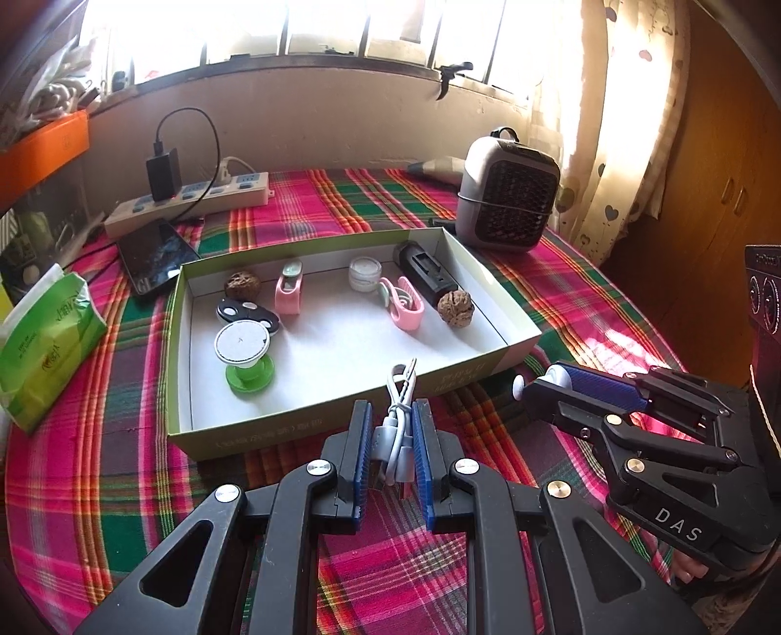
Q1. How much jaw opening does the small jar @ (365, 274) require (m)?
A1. Approximately 0.027 metres.

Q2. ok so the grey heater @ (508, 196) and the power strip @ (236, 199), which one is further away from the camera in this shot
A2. The more distant is the power strip.

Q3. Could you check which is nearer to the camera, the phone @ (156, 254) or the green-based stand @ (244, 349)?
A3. It's the green-based stand.

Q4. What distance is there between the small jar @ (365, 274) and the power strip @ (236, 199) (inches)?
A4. I get 9.2 inches.

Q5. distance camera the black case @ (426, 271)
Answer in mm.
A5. 248 millimetres or so.

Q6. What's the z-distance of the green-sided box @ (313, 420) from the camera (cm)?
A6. It's about 14.6 centimetres away.

